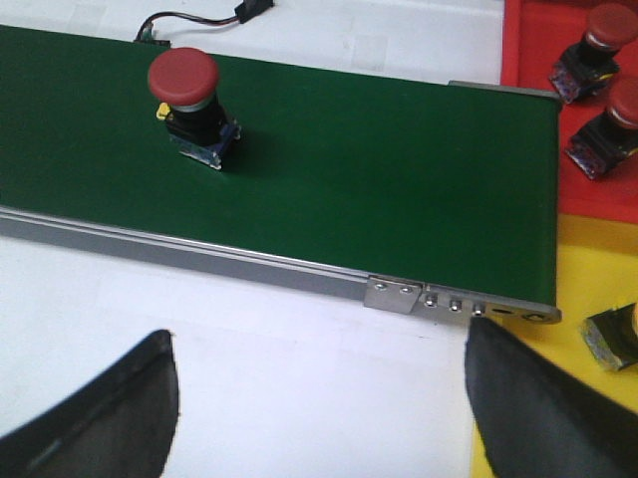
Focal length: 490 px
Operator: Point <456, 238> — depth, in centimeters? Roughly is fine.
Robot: 30 cm
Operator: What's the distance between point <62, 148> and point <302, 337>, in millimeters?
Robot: 214 mm
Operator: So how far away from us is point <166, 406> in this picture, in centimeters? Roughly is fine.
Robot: 11 cm
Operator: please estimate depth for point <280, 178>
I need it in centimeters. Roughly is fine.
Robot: 33 cm
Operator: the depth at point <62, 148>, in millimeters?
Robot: 341 mm
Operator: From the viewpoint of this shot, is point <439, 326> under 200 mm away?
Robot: no
